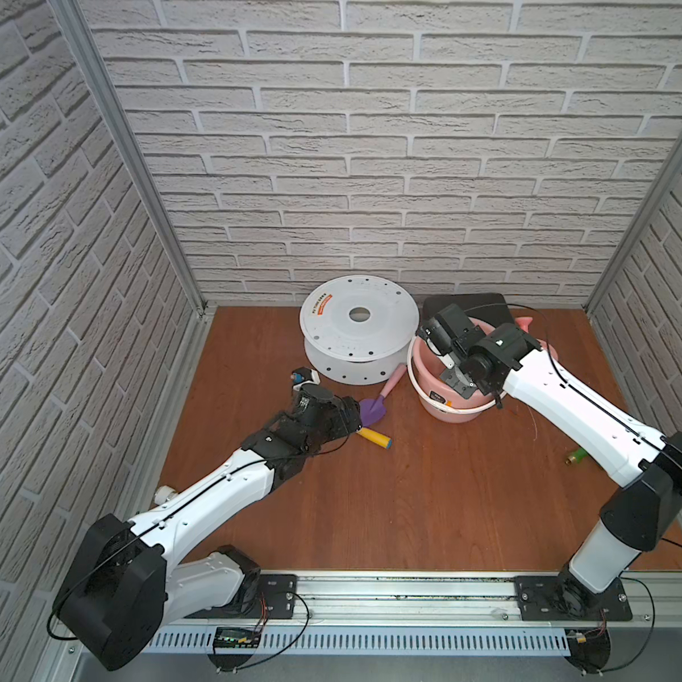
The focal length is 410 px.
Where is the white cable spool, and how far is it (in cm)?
(356, 331), 104.6 cm
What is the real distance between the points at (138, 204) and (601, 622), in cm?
127.7
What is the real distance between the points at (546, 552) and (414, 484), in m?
0.286
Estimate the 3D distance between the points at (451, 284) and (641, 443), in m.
0.812
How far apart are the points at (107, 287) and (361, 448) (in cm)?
63.2
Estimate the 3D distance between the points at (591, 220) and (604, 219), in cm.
3.1
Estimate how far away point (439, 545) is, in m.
0.819
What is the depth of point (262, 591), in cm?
75.4
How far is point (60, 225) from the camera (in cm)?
70.9
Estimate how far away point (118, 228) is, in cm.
88.0
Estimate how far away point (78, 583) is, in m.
0.421
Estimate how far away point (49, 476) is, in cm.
69.8
